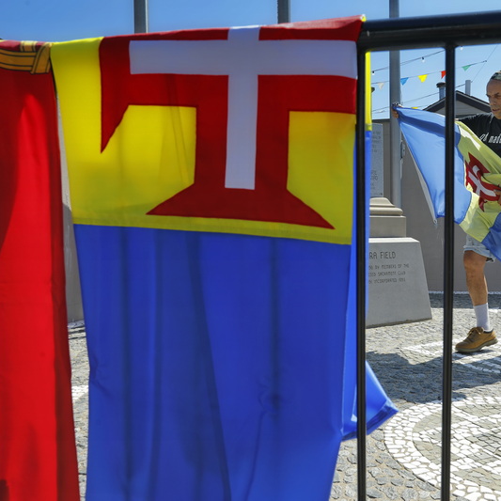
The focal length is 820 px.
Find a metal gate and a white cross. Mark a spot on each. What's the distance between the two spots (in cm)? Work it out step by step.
Metal gate: at (450, 39), depth ≈ 111.9 cm
White cross: at (242, 77), depth ≈ 114.6 cm
Offset in the image plane ≈ 29.1 cm
Depth offset = 114.6 - 111.9 = 2.7 cm
Distance = √(offset in the image plane² + depth offset²) = √(29.1² + 2.7²) = 29.2 cm
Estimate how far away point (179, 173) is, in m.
1.176
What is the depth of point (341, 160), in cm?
113.4
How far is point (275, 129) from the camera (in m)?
1.145
